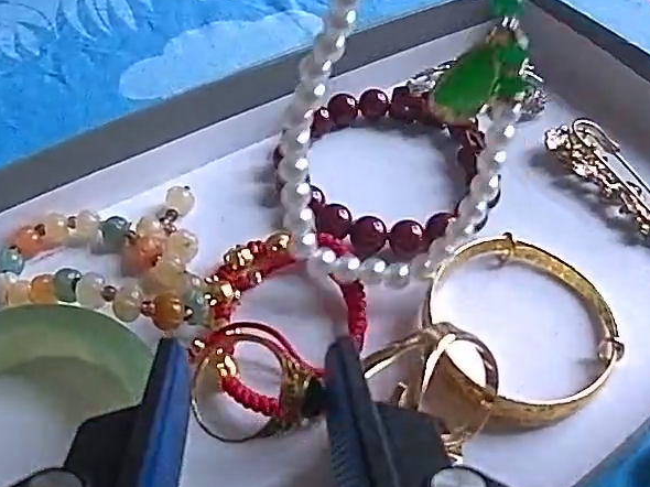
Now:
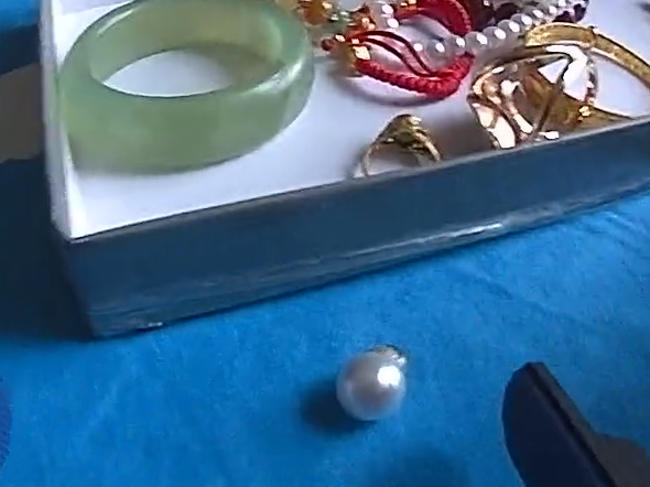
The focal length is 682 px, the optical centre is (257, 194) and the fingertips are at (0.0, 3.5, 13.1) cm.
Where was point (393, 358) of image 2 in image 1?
out of view
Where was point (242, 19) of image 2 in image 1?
[79, 338]
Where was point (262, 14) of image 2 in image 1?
[100, 335]
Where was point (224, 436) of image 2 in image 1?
out of view
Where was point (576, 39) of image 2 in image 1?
[491, 254]
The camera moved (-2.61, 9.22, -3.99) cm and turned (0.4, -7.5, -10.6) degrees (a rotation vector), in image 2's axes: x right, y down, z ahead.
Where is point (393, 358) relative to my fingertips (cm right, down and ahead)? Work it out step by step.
Match in image 1: out of view, so can't triangulate
Depth ≈ 13.3 cm
Right of the camera = (x − centre x) × depth / focal length = (393 − 257) × 13.3 / 682 = 2.7 cm
Down from the camera = (y − centre y) × depth / focal length = (358 − 194) × 13.3 / 682 = 3.2 cm
Offset = (right, down, depth) − fingertips = (2.7, 3.2, 13.3) − (0.0, 3.5, 13.1) = (2.7, -0.3, 0.2) cm
Between the fingers? maybe
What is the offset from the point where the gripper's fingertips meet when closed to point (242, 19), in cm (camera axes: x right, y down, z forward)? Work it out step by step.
Match in image 1: (79, 338)
Lens distortion: small
Without the rotation = (79, 338) rotated by (-0.4, 7.5, 10.6) degrees = (148, 313)
Parallax in y = 313 − 19 = 294 px
Pixels from centre = 313 − 194 = 119 px
Depth = (focal length × move down − pixels from centre × move ahead) / parallax = (682 × 9.22 − 119 × (-3.99)) / 294 = (6288.04 − (-474.81)) / 294 = 6762.85 / 294 = 23.0 cm
Right of the camera ≈ -0.5 cm
Down from the camera ≈ -6.1 cm
Offset = (right, down, depth) − fingertips = (-0.5, -6.1, 23.0) − (0.0, 3.5, 13.1) = (-0.5, -9.6, 9.9) cm
Between the fingers? no
